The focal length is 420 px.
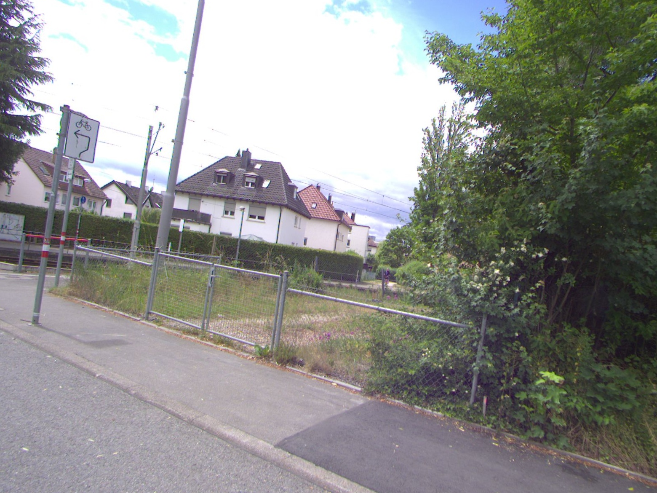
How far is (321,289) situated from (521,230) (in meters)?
10.7

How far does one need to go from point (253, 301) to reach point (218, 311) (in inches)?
90.3

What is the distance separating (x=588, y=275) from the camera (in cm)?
419

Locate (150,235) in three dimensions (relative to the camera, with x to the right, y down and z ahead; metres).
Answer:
(-11.03, -0.61, 26.76)

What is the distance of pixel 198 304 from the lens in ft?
29.6

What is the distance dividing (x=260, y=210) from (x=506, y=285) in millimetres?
38180

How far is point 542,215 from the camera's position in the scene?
3.94 metres

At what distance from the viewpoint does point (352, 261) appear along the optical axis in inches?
1379

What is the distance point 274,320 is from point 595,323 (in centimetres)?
579

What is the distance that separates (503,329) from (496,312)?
0.18 meters

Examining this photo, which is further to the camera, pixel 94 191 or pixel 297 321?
pixel 94 191

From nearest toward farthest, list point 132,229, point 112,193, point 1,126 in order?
point 1,126, point 132,229, point 112,193

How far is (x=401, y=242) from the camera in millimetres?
70475

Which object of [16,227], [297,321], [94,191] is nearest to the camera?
[297,321]

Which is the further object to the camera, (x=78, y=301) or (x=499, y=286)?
(x=78, y=301)

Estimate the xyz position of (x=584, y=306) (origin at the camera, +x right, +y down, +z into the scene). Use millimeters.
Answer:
(3356, 749, 5222)

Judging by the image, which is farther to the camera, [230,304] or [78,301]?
[230,304]

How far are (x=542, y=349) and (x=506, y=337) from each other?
369 millimetres

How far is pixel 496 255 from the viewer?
4295 mm

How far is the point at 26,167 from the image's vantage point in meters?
52.5

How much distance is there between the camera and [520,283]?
184 inches

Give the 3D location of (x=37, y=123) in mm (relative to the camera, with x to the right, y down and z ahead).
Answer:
(-15030, -6116, 22803)

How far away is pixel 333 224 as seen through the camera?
5530cm
